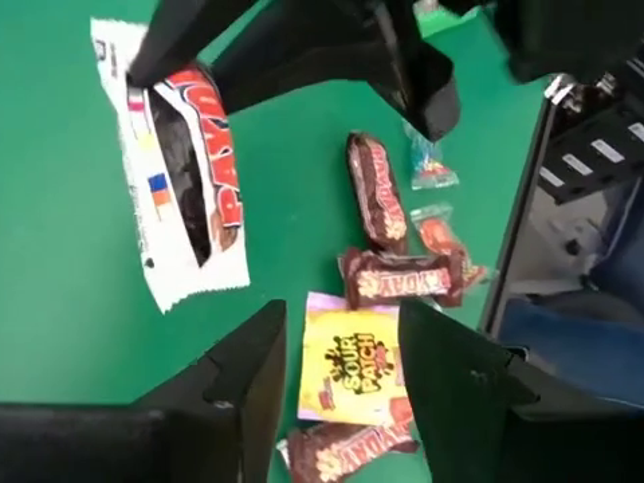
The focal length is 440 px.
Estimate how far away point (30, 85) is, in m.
0.264
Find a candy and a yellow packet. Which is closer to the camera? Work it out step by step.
Candy: pixel (383, 215), depth ≈ 30.8 cm
Yellow packet: pixel (353, 393), depth ≈ 26.1 cm
Comparison: 26.1 < 30.8
Closer: yellow packet
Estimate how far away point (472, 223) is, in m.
0.361
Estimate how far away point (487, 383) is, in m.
0.064
